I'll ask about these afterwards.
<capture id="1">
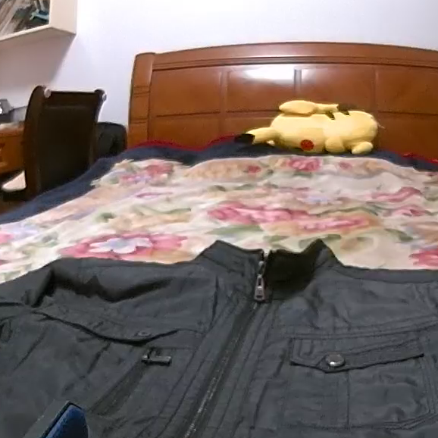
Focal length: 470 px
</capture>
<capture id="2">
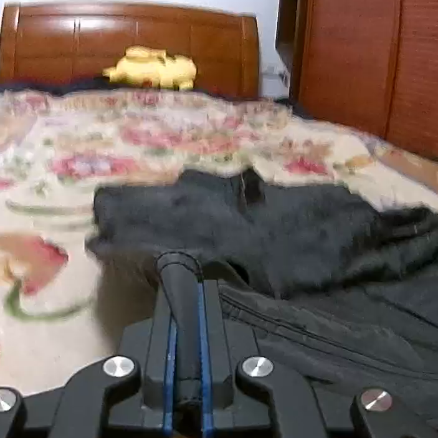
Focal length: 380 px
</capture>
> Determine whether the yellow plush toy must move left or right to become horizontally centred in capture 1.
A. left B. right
A. left
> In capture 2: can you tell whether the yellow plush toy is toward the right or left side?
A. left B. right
A. left
